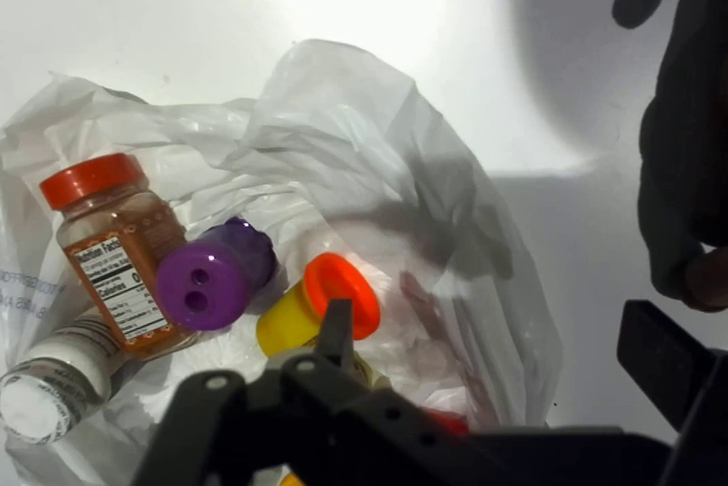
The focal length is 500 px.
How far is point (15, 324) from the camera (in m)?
0.260
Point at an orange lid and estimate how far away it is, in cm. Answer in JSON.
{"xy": [356, 283], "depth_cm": 28.2}
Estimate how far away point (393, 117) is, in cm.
20.7
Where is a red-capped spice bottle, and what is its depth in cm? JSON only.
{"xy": [127, 259], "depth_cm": 25.4}
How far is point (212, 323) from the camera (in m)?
0.248
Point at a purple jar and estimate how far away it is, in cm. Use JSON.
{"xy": [208, 286], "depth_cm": 24.0}
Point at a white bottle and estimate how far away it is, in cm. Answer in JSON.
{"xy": [52, 388], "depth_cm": 23.4}
